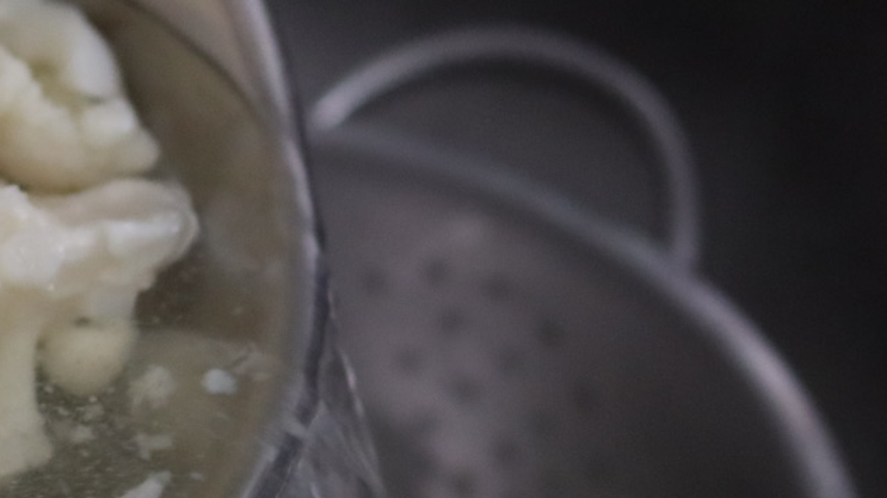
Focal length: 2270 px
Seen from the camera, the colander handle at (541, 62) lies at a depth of 46.1 cm.
